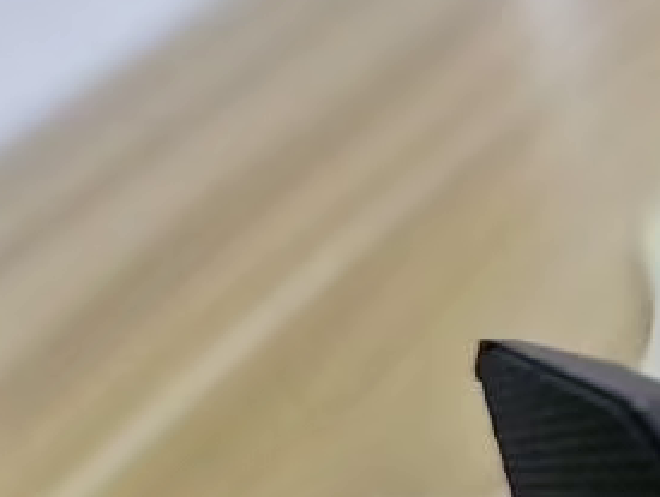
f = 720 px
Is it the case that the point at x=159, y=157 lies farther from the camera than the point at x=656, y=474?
Yep
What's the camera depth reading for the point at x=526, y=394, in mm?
~91 mm
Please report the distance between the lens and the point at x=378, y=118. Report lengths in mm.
~414 mm
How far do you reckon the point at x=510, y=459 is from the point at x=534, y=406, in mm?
~11 mm
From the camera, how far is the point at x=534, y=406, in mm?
~89 mm
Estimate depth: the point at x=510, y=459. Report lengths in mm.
~96 mm
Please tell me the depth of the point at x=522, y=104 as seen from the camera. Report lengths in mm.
~371 mm
